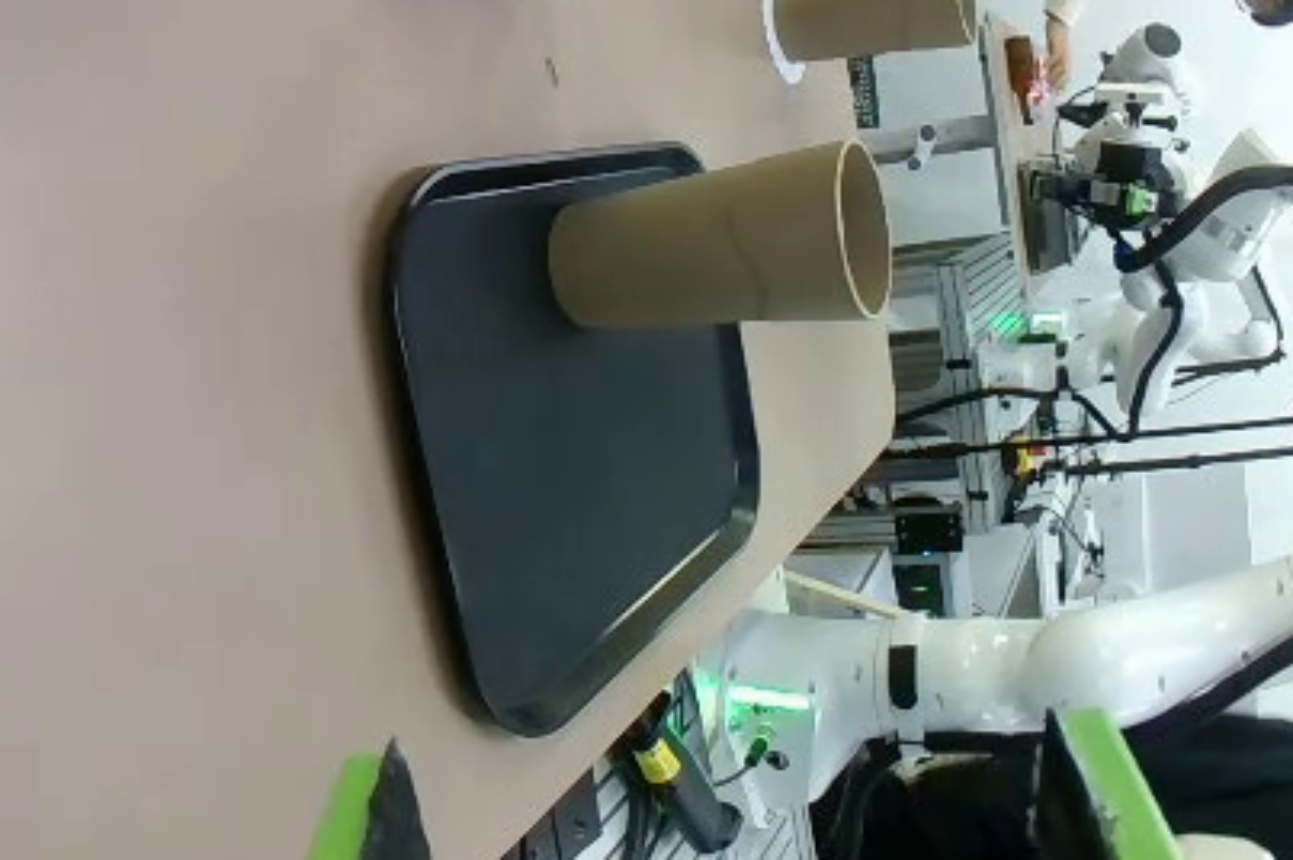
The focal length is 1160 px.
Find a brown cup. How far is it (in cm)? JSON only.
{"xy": [774, 239], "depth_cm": 52.0}
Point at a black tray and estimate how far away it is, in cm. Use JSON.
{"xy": [582, 454], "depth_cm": 59.4}
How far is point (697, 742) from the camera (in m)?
0.977
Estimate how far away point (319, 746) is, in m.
0.396
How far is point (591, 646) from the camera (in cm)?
58.4
